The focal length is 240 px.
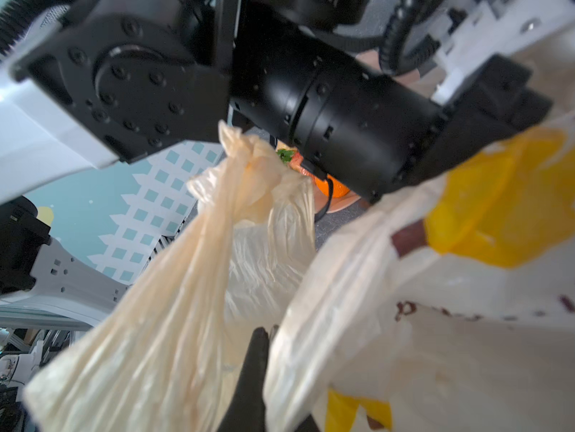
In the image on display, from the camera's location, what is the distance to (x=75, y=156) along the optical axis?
115 millimetres

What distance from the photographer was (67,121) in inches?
3.94

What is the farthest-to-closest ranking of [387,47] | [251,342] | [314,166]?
[314,166] > [387,47] > [251,342]

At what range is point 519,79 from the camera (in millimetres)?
83

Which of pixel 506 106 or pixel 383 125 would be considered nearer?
pixel 506 106

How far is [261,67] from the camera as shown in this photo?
117mm

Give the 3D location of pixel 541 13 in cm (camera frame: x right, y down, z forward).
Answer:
(9.9, -7.4, 10.0)

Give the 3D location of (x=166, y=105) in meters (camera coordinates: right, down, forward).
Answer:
(-0.054, -0.046, 0.101)

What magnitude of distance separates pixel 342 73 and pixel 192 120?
7.2cm

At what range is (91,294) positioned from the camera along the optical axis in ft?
0.91

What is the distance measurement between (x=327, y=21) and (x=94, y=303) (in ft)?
1.17

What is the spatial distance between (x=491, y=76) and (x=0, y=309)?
431mm

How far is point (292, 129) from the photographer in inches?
4.81

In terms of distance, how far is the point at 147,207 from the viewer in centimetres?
64.5

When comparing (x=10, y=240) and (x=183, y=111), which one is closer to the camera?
(x=183, y=111)

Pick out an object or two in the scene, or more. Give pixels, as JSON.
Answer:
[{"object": "bag", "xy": [453, 355]}]

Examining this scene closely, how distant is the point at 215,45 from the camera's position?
3.84 inches
